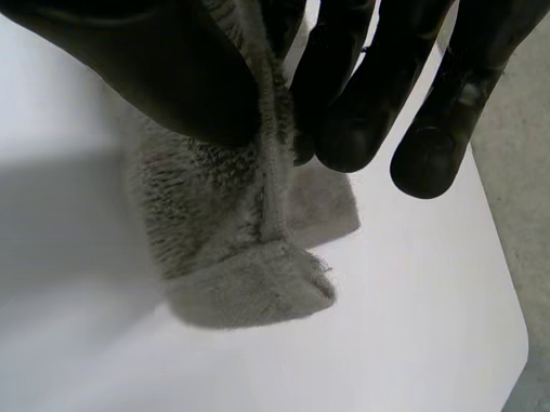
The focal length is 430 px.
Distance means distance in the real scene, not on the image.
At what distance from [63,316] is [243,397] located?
0.450 ft

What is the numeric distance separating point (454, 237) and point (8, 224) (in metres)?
0.533

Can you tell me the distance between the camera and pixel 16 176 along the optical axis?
0.793 ft

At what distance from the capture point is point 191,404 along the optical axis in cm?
28.1

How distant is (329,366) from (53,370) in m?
0.217

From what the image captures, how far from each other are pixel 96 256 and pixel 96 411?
0.288ft

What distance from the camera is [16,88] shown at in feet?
0.816

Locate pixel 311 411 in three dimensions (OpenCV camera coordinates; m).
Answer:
(0.029, 0.166, 0.345)

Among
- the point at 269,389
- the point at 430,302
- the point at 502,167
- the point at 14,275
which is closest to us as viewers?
the point at 14,275

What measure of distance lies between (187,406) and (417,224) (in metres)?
0.362

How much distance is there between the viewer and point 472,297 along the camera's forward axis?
586mm

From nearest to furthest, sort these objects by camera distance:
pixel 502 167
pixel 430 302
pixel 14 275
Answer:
pixel 14 275 → pixel 430 302 → pixel 502 167

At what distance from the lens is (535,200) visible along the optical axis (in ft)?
2.083

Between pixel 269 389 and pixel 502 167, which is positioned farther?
pixel 502 167

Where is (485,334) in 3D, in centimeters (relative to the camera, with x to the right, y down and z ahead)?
(29.6, 18.1, 58.9)

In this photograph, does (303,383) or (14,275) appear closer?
(14,275)

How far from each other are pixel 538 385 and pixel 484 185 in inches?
13.68

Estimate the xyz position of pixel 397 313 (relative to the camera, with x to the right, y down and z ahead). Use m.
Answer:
(0.133, 0.116, 0.458)

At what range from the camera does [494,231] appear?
2.212ft

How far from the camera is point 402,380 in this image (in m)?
0.435

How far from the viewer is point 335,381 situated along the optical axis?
368mm

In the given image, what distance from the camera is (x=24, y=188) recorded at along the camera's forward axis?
9.56 inches

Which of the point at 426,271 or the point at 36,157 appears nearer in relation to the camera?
the point at 36,157
